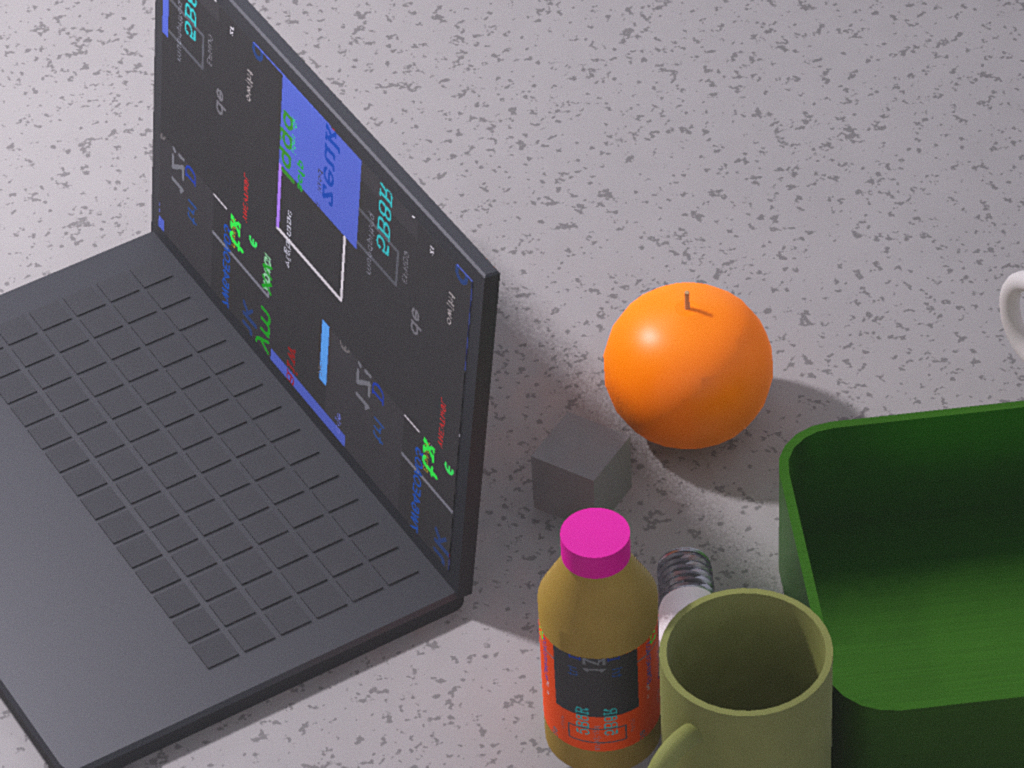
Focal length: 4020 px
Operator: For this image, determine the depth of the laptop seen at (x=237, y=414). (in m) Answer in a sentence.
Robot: Measured from the camera, the laptop seen at (x=237, y=414) is 1.95 meters away.
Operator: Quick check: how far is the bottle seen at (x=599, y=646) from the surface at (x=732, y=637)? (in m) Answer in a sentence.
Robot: A straight line from the bottle seen at (x=599, y=646) to the surface at (x=732, y=637) would be 0.06 meters long.
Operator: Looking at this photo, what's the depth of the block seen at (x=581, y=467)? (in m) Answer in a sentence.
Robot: The block seen at (x=581, y=467) sits 1.89 meters from the camera.
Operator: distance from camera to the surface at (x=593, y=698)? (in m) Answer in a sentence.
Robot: The depth of the surface at (x=593, y=698) is 1.76 meters.
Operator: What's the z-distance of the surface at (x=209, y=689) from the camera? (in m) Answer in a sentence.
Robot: In camera coordinates, the surface at (x=209, y=689) has a depth of 1.82 meters.
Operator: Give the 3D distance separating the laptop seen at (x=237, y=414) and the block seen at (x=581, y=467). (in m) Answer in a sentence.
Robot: From the laptop seen at (x=237, y=414) to the block seen at (x=581, y=467) it is 0.18 meters.
